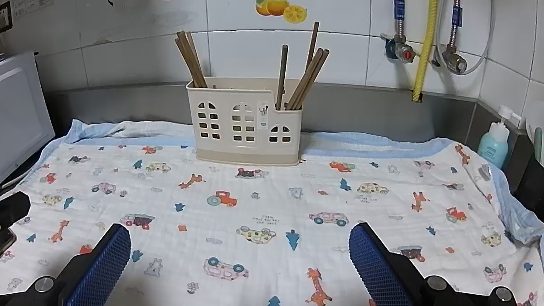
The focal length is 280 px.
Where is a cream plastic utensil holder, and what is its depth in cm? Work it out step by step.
Pixel: (239, 125)
Edge pixels: (192, 120), (301, 122)
Size in the image = √((301 − 192)² + (122 − 120)²) = 109 px
True size ≈ 18.9 cm
Distance from the camera = focal length × true size ÷ size in the image = 280 × 18.9 ÷ 109 = 48.6 cm
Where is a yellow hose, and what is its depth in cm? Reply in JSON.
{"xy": [425, 48], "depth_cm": 45.5}
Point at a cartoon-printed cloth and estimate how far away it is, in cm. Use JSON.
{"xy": [239, 305], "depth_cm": 26.7}
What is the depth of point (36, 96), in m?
0.55
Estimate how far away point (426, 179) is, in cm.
42.4
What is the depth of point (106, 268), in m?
0.09
